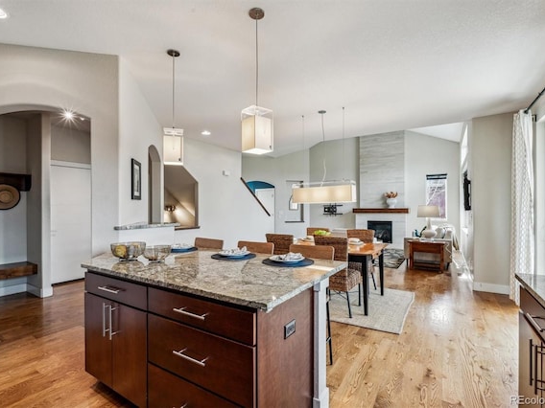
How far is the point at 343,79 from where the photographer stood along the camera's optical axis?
10.8ft

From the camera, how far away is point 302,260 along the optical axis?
2096mm

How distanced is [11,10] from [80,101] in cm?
77

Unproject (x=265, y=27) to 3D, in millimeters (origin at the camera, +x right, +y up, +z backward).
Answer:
(-58, 1358, -2286)

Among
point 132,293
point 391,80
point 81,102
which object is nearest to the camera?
point 132,293

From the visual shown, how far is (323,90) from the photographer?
3.58 metres

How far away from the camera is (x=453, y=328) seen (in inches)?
124

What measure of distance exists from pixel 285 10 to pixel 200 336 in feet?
7.04

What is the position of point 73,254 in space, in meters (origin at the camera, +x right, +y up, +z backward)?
(-3.35, -0.85, -4.92)

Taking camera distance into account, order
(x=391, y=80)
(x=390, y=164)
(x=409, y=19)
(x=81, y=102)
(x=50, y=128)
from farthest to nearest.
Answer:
(x=390, y=164) → (x=50, y=128) → (x=391, y=80) → (x=81, y=102) → (x=409, y=19)

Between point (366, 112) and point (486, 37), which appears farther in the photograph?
point (366, 112)

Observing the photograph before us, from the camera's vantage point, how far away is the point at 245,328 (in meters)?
1.26

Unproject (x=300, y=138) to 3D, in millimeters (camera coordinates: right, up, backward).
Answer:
(587, 1382, -6288)

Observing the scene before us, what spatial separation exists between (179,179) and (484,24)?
17.2 feet

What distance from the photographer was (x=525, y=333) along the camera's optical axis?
1.56 meters

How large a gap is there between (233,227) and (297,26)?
5.03 metres

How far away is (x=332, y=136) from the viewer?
19.9ft

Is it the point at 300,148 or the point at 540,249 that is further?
the point at 300,148

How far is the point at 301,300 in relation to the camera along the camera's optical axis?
5.37 feet

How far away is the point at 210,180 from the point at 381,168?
17.8 ft

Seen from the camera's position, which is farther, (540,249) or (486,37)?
(540,249)

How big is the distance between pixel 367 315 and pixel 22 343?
353cm

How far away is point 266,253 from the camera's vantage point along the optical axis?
292 cm
